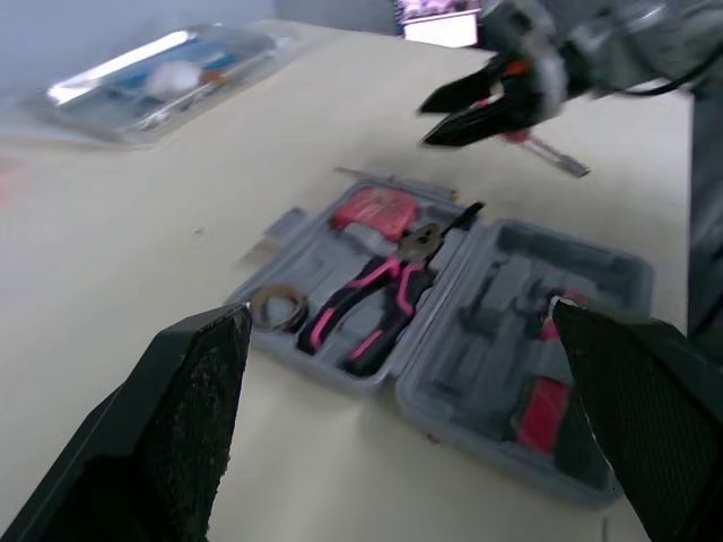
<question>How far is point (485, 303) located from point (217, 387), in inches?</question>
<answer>9.4</answer>
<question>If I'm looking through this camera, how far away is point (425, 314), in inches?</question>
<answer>11.1</answer>
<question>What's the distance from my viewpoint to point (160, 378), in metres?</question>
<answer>0.064</answer>
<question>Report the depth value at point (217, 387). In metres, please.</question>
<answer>0.079</answer>
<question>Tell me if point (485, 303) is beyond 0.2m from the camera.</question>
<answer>yes</answer>
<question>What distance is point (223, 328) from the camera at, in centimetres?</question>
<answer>8.4</answer>
